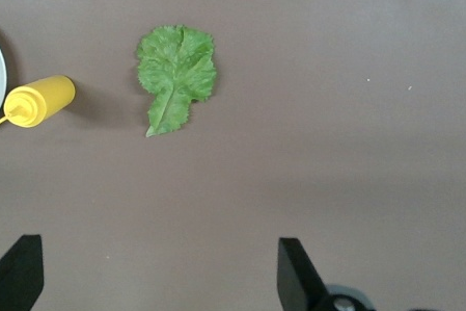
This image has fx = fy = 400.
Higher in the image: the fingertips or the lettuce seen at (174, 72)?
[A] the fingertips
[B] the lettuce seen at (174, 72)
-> [B] the lettuce seen at (174, 72)
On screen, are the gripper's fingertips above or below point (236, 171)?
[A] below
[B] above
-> [A] below
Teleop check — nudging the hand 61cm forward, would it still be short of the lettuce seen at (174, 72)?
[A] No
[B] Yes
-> [A] No
